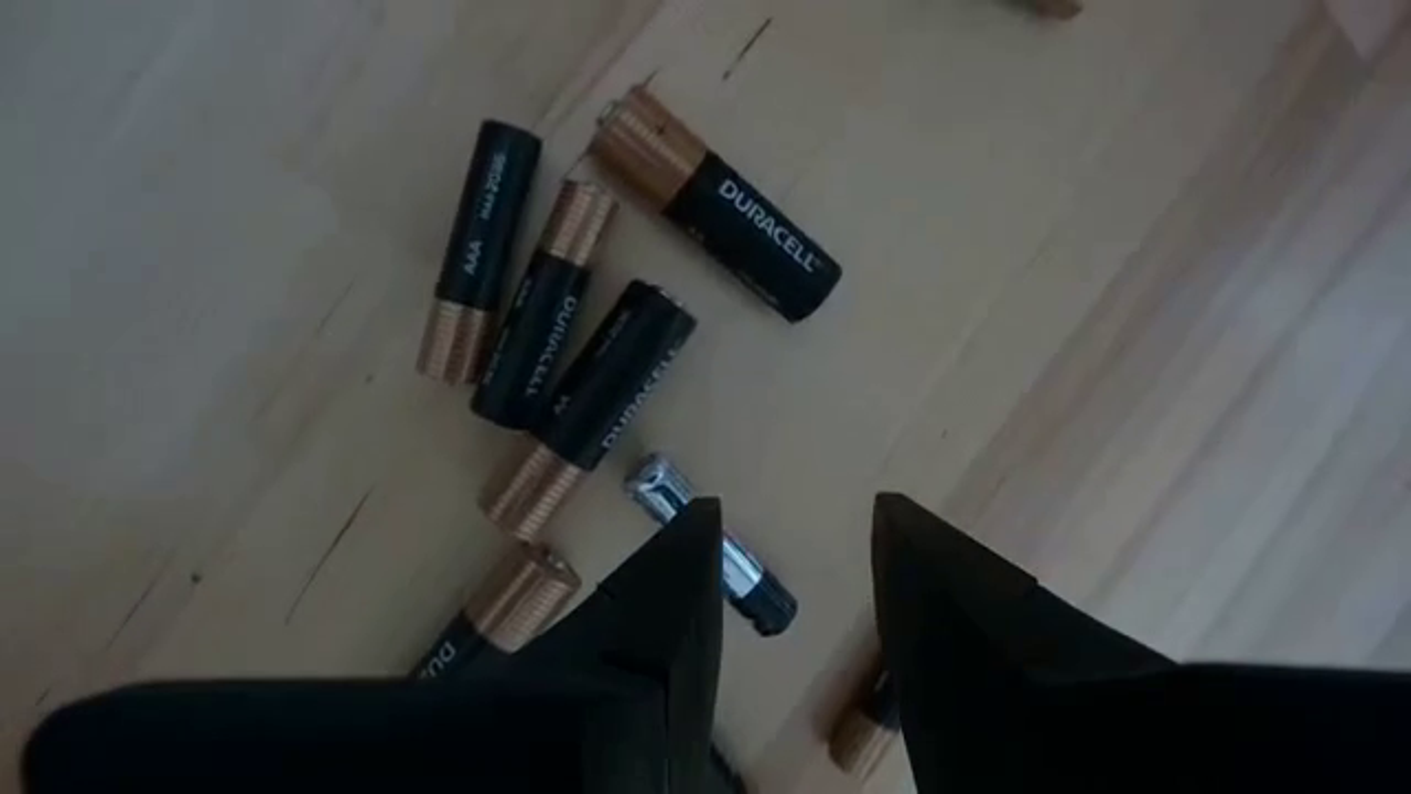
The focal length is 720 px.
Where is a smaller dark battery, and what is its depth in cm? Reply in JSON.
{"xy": [512, 393], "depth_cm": 12.0}
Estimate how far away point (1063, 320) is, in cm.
15.5
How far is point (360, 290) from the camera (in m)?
0.119
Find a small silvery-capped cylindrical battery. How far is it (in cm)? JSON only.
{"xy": [658, 486], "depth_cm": 13.2}
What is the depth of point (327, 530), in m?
0.124
